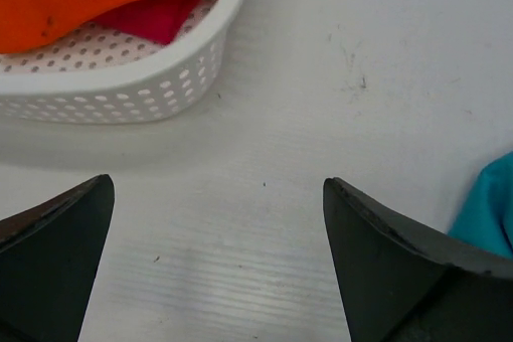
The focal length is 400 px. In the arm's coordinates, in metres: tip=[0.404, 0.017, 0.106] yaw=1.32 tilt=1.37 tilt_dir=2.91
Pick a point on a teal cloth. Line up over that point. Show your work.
Teal cloth: at (506, 218)
Going straight down, the gripper lands at: (234, 239)
Offset right in the image ~ 0.139 m
Offset up in the image ~ 0.005 m
Image right, in the arm's axes = (cos(yaw), sin(yaw)) = (cos(1.32), sin(1.32)) = (0.248, 0.969)
Image up, in the arm's axes = (-sin(yaw), cos(yaw)) = (-0.969, 0.248)
Move = offset right * image right + offset up * image up = 0.139 * (0.248, 0.969) + 0.005 * (-0.969, 0.248) = (0.030, 0.136) m
New position = tip + move = (0.404, 0.017) + (0.030, 0.136) = (0.434, 0.153) m
Length of the move = sqrt(0.030**2 + 0.136**2) = 0.139 m
Lined up before moving (within 0.02 m)? 0.139 >= 0.02, so no
